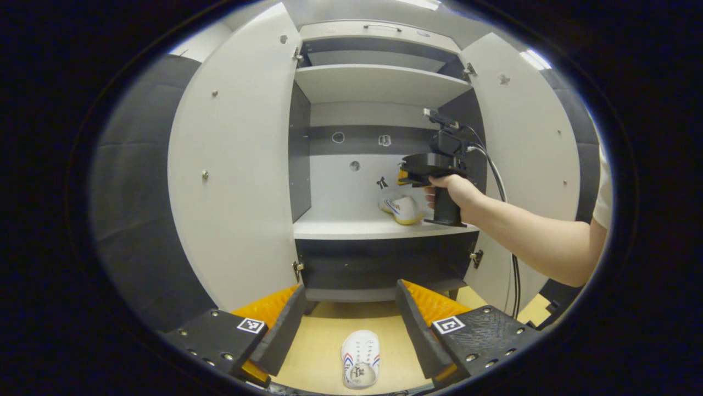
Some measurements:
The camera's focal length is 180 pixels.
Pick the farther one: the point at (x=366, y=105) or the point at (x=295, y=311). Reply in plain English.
The point at (x=366, y=105) is further.
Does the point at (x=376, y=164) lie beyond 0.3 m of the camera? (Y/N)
Y
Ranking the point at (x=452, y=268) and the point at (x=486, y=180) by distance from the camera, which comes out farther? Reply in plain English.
That would be the point at (x=452, y=268).
